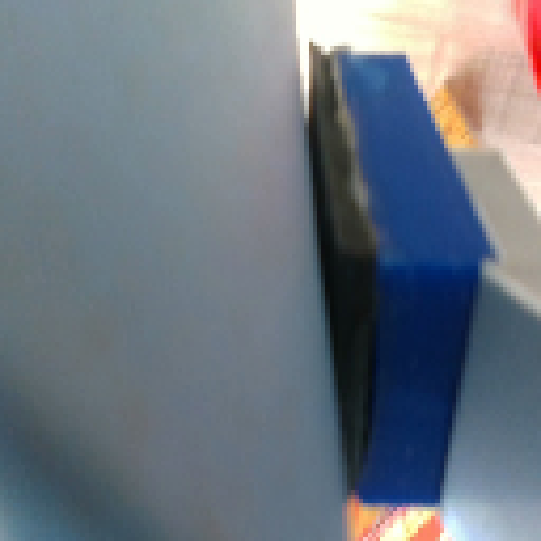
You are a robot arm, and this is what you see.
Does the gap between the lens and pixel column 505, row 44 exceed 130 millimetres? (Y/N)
Y.
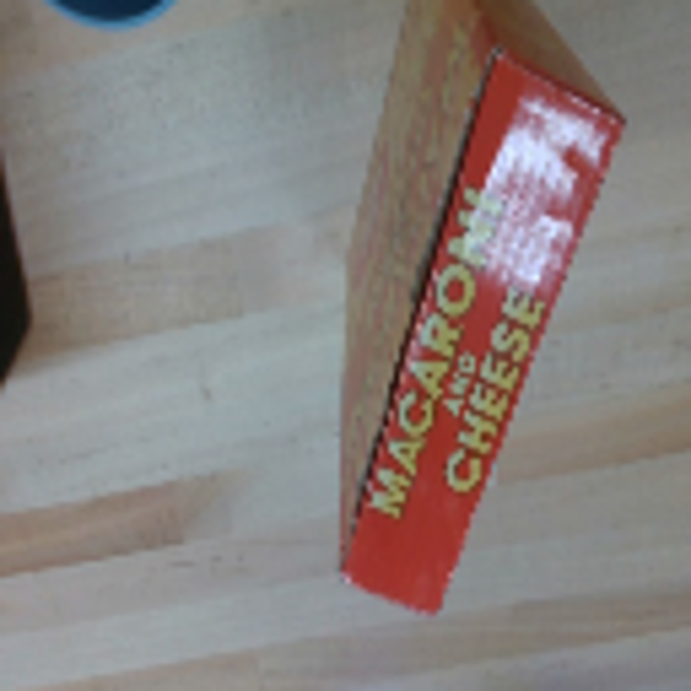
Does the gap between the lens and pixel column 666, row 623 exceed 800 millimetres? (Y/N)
N.
